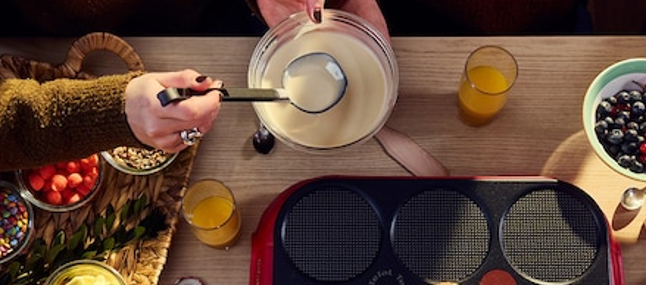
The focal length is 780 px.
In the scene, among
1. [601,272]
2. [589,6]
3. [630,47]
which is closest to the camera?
[601,272]

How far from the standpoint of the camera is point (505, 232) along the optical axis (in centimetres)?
133

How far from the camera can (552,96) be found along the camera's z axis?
1530 millimetres

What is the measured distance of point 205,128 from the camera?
1316 millimetres

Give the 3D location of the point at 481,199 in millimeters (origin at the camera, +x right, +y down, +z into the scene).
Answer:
(278, 99, 1347)

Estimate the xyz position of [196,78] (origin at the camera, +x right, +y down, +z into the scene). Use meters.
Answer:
(-0.21, -0.11, 1.29)

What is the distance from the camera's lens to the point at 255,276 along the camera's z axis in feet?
4.48

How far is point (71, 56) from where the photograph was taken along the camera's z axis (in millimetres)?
1493

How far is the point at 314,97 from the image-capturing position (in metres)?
1.35

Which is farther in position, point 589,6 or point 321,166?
point 589,6

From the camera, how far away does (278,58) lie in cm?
143

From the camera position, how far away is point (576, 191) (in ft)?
4.43

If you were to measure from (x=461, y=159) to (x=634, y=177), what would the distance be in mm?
325

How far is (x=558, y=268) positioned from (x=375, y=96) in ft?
1.42

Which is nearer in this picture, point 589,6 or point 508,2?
point 508,2

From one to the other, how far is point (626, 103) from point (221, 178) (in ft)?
2.49

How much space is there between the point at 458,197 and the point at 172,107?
511 millimetres

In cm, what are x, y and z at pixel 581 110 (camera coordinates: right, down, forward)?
(51, -6, 151)

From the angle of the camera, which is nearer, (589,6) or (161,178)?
(161,178)

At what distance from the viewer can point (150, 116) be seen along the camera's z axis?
1.27m

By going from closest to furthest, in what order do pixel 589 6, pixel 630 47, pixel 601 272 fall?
pixel 601 272 → pixel 630 47 → pixel 589 6

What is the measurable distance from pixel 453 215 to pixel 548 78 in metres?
0.39

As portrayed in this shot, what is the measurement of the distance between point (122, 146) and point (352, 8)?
21.3 inches
